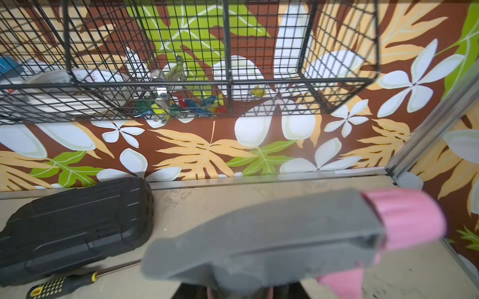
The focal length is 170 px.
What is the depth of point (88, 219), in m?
0.31
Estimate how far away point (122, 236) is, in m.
0.30
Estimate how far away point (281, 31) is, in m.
0.25
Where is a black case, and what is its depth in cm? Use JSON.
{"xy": [73, 227], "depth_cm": 30.4}
